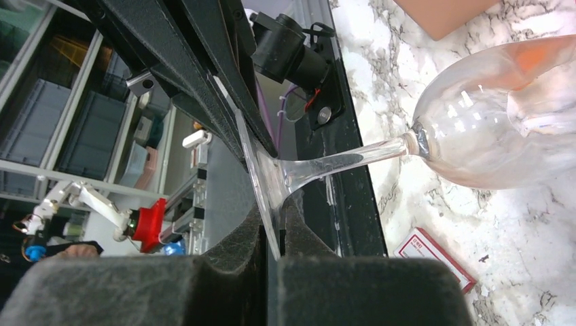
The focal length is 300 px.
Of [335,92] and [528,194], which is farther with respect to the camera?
[335,92]

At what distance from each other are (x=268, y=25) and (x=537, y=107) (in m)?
0.36

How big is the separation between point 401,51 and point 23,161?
2.11m

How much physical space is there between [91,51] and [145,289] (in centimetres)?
269.5

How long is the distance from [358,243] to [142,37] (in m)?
0.32

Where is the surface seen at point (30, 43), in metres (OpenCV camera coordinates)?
(-1.764, -0.831, 1.989)

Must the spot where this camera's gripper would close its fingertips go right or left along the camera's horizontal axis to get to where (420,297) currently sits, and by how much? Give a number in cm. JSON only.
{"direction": "right", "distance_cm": 1.9}

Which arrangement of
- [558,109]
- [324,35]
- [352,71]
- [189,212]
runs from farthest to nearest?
[189,212] → [324,35] → [352,71] → [558,109]

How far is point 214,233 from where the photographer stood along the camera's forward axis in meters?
0.69

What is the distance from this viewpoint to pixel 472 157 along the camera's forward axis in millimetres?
127

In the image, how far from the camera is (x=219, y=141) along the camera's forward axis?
82.2cm

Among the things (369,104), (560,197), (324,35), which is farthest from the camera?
(324,35)

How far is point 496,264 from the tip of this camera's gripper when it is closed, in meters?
0.21

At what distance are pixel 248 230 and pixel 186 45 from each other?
79 mm

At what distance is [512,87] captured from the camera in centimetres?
11.9

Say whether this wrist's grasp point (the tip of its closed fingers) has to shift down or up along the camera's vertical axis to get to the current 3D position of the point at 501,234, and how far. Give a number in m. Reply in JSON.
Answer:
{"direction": "down", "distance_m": 0.041}

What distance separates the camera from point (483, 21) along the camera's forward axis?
31.1cm

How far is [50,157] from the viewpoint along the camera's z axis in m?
1.70

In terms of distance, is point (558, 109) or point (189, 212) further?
point (189, 212)

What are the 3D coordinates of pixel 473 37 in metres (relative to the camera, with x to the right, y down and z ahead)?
(0.199, -0.139, 0.316)

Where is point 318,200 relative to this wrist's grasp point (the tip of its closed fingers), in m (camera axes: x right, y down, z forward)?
(0.049, 0.034, 0.288)

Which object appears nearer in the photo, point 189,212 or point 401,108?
point 401,108

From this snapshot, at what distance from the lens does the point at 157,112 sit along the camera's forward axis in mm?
2328

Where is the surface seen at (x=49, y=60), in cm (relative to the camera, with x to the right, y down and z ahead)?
(-170.2, -74.0, 206.9)

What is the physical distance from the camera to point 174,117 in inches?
91.94

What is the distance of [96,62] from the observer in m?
2.16

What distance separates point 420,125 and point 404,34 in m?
0.32
